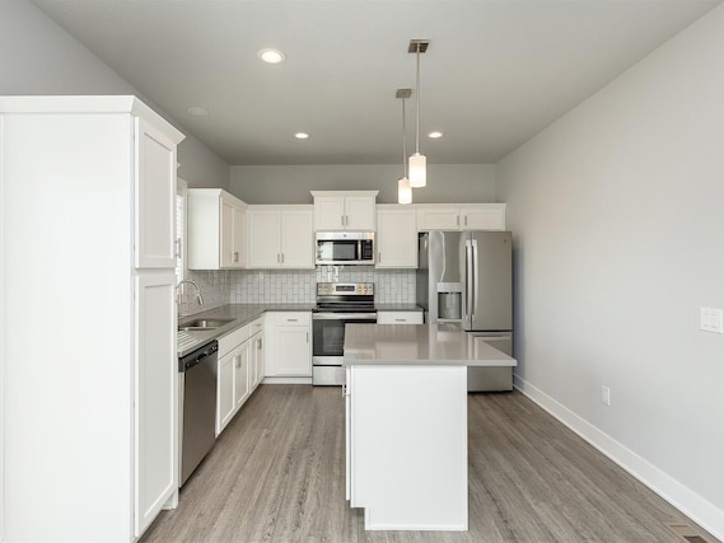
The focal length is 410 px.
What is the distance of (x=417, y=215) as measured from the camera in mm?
4938

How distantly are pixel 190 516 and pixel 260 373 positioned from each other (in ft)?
7.42

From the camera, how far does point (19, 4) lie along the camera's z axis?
1.89m

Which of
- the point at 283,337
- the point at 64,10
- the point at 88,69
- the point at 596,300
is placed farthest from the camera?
the point at 283,337

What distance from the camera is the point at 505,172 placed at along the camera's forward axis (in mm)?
5012

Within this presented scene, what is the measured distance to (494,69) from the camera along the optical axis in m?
2.76

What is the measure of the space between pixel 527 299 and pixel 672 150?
2.17 meters

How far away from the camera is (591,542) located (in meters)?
2.03

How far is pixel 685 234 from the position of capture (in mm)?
2358

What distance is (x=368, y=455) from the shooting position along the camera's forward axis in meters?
2.11

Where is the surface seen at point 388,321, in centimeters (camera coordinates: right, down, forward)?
(30, 56, 465)

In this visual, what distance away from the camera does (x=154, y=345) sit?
6.56 ft

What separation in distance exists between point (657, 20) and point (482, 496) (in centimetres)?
279

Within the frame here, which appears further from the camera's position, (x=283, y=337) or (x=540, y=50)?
(x=283, y=337)

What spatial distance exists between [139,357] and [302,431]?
1.84 metres

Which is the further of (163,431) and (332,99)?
(332,99)

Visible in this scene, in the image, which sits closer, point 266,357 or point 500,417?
point 500,417

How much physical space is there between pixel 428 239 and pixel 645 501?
2.82 metres

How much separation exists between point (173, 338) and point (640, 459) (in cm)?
295

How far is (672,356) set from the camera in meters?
2.45

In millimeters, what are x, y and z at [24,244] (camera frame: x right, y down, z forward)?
(-1477, -117, 1748)

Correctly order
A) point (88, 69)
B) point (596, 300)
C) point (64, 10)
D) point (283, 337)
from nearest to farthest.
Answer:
point (64, 10) → point (88, 69) → point (596, 300) → point (283, 337)

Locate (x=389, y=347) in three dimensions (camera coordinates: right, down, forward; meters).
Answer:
(0.16, 0.43, 2.35)
